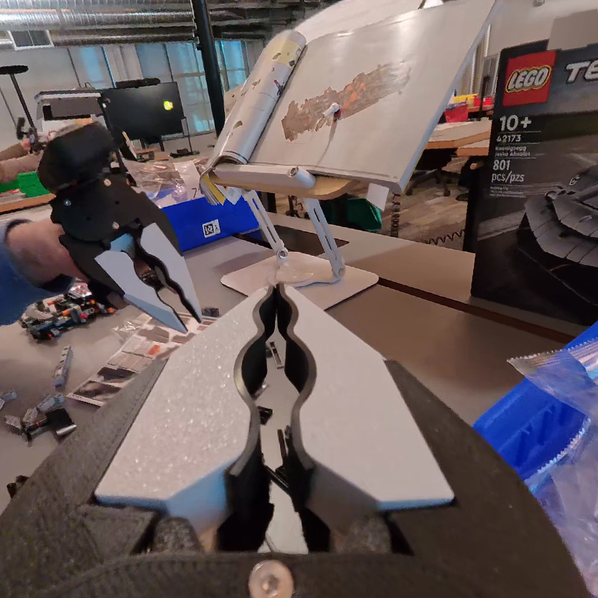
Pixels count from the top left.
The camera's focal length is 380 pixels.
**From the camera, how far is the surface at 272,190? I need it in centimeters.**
approximately 50.0 centimeters

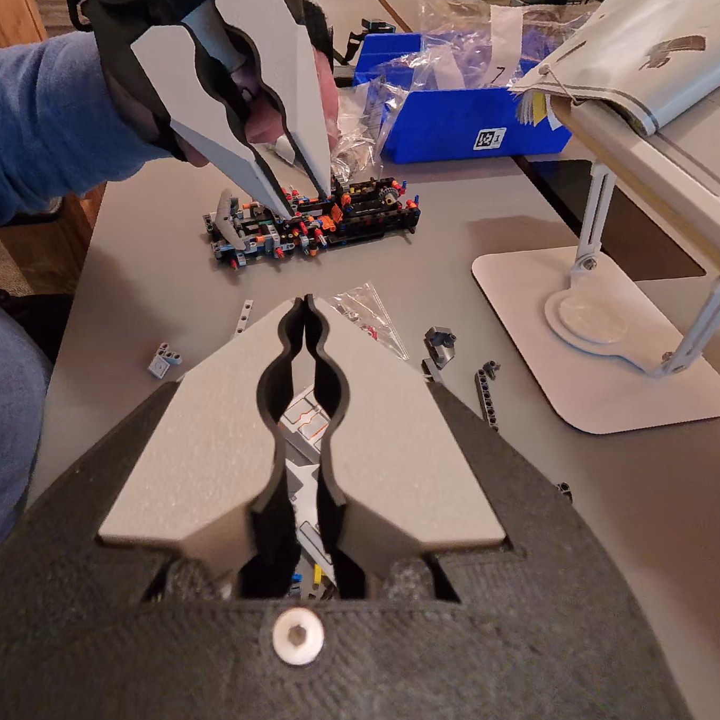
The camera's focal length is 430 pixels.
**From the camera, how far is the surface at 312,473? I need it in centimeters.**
approximately 33.0 centimeters

